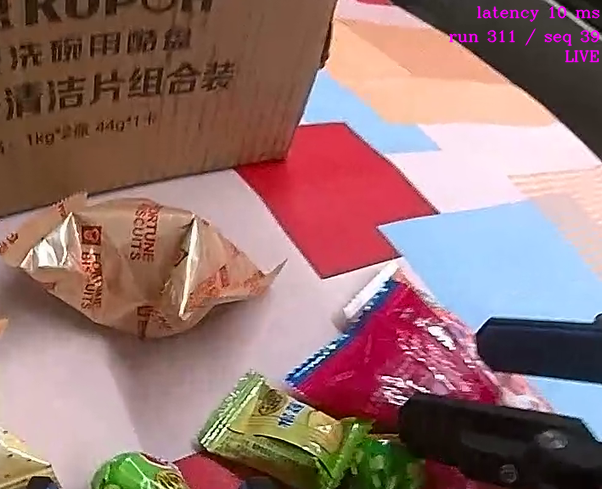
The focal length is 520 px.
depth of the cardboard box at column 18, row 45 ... 14.0cm
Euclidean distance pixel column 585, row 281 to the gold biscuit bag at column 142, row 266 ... 26.5cm
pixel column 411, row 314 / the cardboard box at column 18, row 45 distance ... 15.4cm
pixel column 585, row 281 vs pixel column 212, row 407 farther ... pixel column 585, row 281
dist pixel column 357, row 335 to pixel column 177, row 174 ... 11.0cm
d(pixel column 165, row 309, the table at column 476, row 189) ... 23.4cm
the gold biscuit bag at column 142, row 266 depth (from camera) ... 14.7cm
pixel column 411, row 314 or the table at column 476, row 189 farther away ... the table at column 476, row 189
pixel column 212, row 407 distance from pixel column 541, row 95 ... 63.5cm
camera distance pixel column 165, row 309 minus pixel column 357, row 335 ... -3.3cm
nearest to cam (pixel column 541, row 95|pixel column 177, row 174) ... pixel column 177, row 174
